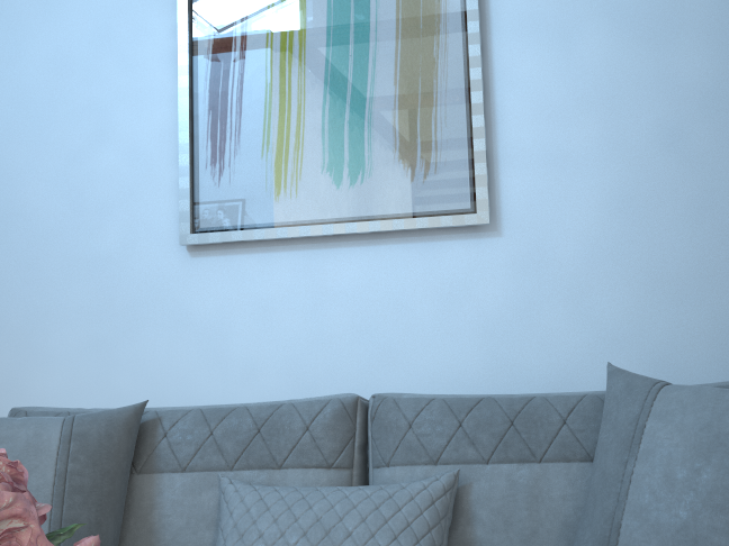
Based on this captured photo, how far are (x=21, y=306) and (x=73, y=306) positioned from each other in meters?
0.18

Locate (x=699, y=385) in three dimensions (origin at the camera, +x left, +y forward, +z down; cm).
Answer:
(-68, 200, 23)

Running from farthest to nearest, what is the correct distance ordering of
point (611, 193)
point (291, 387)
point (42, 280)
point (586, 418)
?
point (42, 280), point (291, 387), point (611, 193), point (586, 418)

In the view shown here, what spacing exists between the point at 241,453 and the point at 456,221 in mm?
967

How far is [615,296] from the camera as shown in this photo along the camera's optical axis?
2.81m

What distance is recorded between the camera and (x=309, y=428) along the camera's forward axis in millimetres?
2340

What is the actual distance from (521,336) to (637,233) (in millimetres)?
445

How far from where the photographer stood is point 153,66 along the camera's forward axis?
3.24m

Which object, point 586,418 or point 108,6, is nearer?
point 586,418

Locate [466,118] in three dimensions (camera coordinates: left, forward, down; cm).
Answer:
(-30, 293, -46)

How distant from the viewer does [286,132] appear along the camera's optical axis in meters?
3.07

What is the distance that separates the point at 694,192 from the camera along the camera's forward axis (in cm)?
278

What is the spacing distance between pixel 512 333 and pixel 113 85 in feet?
4.99

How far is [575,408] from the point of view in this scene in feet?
7.26

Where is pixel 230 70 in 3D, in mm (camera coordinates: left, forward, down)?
(421, 3133, -638)

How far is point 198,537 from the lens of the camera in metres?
2.31

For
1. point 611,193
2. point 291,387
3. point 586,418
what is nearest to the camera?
point 586,418

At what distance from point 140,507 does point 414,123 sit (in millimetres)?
1335

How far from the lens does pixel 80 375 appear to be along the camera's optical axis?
3.21 metres

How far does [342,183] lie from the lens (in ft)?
9.87

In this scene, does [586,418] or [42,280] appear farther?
[42,280]

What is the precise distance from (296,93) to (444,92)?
18.3 inches

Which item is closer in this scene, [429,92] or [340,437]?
[340,437]
